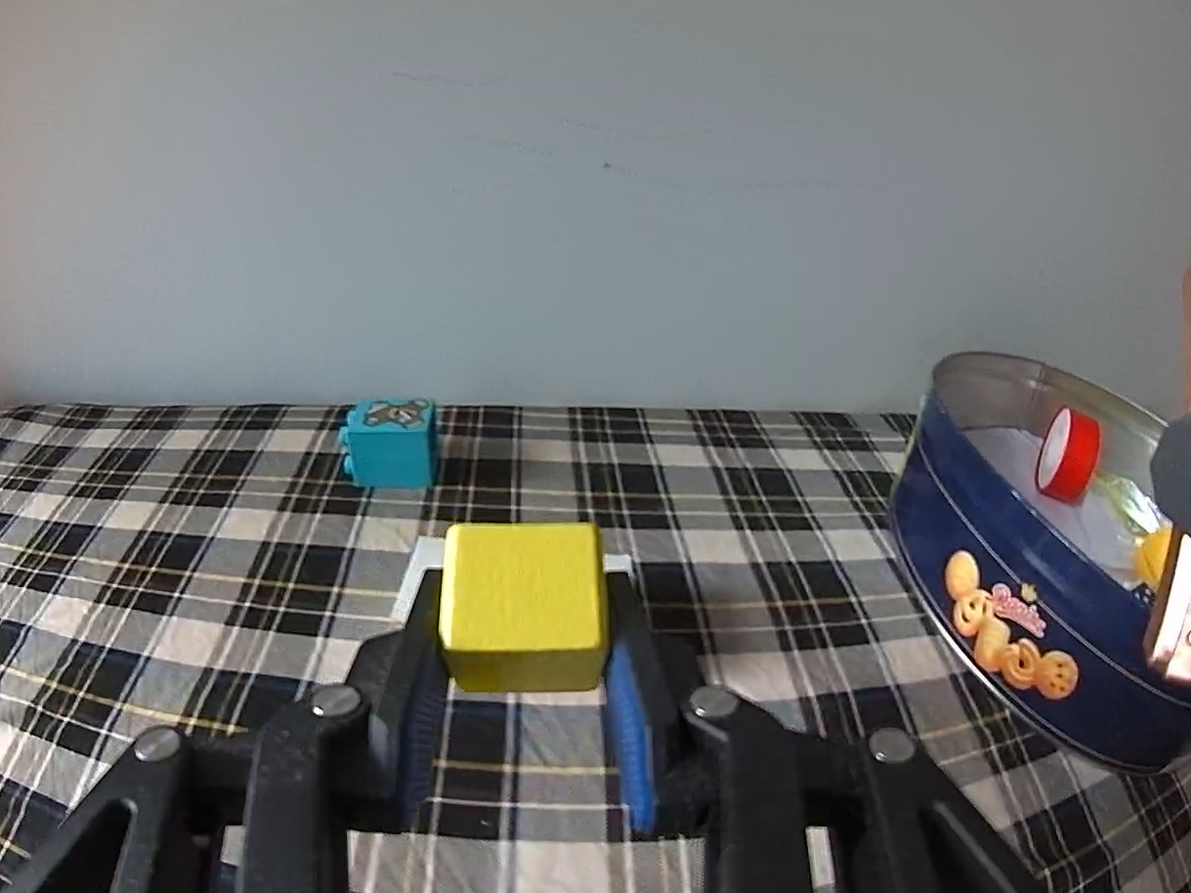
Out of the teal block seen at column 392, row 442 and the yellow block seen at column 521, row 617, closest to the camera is the yellow block.
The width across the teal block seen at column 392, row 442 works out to 44 mm.
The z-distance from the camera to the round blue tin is 149 mm.
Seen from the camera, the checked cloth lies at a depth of 215 mm.
